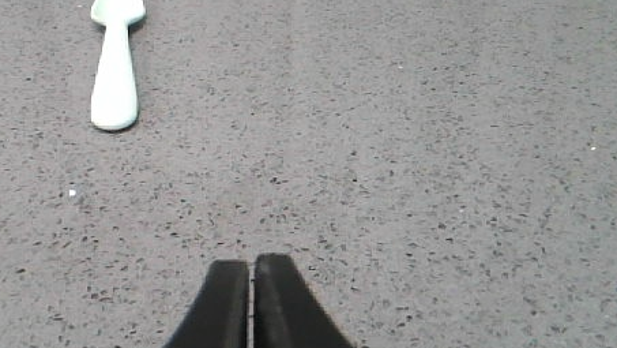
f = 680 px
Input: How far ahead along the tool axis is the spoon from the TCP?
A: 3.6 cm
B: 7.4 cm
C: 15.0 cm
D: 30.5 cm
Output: D
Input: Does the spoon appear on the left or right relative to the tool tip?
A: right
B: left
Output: B
